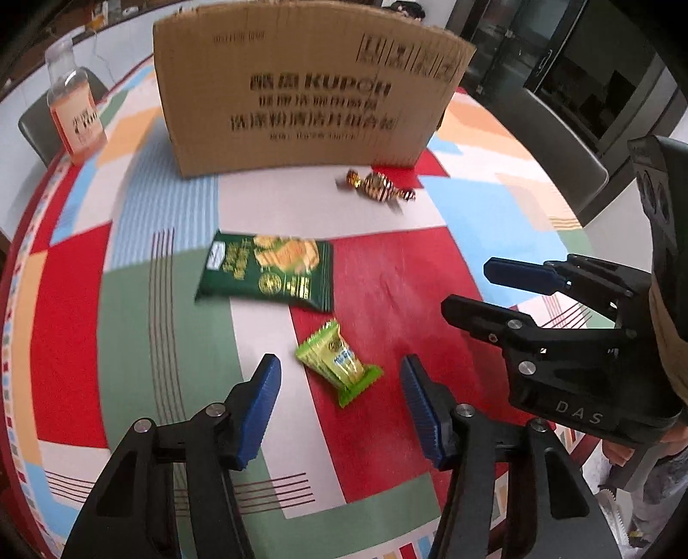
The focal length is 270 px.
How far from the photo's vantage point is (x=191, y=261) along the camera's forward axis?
0.545 feet

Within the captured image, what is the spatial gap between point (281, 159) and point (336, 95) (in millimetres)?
76

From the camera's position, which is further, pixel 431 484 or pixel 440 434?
pixel 431 484

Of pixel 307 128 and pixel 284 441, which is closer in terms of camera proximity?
pixel 284 441

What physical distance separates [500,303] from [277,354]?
0.607 ft

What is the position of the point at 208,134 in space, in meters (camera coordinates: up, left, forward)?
(0.122, 0.102, 0.159)

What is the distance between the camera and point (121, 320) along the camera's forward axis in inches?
5.40

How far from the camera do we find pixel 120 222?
0.546 feet

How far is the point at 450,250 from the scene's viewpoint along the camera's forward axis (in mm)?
214

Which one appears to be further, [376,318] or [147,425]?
[376,318]

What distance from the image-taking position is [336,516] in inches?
4.54

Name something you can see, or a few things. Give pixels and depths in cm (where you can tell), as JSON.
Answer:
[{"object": "dark green packet", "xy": [268, 268], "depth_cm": 16.3}, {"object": "cardboard box", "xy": [301, 90], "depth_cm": 14.7}, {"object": "patchwork tablecloth", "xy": [69, 279]}, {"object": "light green snack packet", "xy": [337, 363], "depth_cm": 14.2}]

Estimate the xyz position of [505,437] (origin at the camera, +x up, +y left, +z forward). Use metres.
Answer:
(-0.047, -0.054, 0.064)

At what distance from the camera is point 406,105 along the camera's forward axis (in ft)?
0.56

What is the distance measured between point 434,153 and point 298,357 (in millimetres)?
286

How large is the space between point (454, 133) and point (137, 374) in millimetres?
468

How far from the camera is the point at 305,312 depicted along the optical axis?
167mm

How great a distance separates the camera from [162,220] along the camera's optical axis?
0.17 metres
